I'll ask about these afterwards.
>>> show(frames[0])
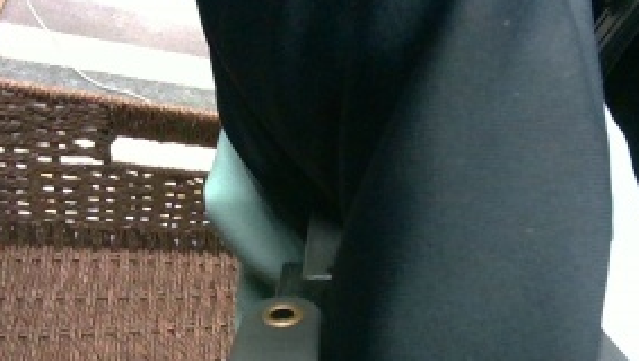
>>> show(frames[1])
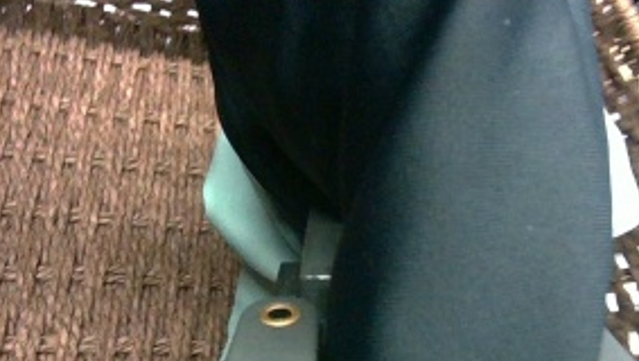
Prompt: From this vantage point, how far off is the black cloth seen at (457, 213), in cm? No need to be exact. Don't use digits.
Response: Six centimetres.

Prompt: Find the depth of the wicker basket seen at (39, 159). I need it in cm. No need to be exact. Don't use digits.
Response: Twenty centimetres.

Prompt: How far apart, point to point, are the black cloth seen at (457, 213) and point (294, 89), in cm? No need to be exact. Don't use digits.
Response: Four centimetres.

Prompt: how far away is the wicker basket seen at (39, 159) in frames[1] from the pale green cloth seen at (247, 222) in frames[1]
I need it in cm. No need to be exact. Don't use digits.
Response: Twelve centimetres.

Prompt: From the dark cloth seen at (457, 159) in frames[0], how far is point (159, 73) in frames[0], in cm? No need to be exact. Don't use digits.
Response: One hundred seventy-five centimetres.

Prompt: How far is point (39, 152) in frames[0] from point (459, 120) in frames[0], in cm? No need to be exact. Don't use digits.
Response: Thirty-one centimetres.

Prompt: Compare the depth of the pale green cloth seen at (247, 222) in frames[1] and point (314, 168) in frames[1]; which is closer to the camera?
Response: Point (314, 168) in frames[1].

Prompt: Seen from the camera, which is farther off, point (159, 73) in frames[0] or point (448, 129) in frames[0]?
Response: Point (159, 73) in frames[0].

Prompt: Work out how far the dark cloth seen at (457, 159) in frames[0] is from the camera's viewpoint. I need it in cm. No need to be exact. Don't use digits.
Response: Six centimetres.

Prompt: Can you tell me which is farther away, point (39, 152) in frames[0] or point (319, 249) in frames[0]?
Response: Point (39, 152) in frames[0].

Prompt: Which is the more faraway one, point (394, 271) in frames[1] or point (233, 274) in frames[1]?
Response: Point (233, 274) in frames[1].

